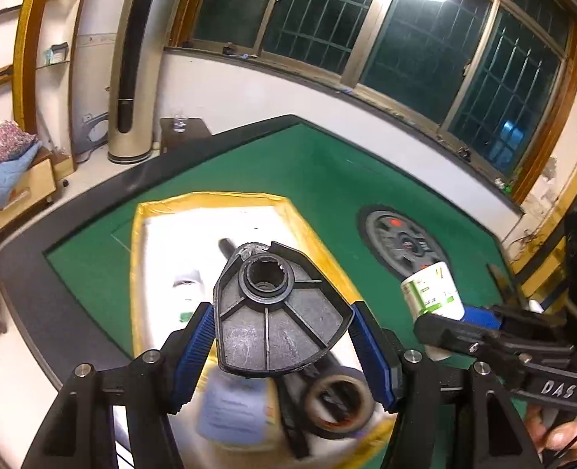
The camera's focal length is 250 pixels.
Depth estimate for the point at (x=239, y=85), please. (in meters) 1.399 meters.
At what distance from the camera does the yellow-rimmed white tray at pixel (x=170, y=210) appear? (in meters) 0.259 meters.
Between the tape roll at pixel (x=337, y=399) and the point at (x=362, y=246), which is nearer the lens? The tape roll at pixel (x=337, y=399).
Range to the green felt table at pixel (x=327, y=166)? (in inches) 22.2 inches.
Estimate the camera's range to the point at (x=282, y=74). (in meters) 1.298 meters.
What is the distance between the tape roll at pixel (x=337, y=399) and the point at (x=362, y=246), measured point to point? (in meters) 0.252 meters.
